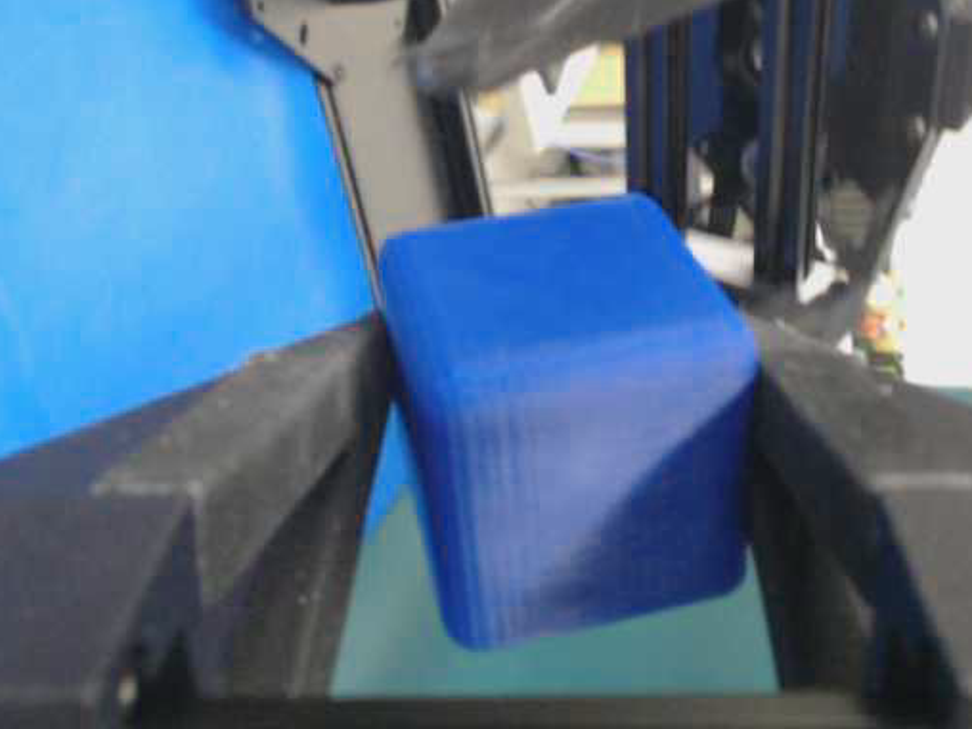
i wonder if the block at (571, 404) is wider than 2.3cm yep
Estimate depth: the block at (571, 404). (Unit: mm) 132mm
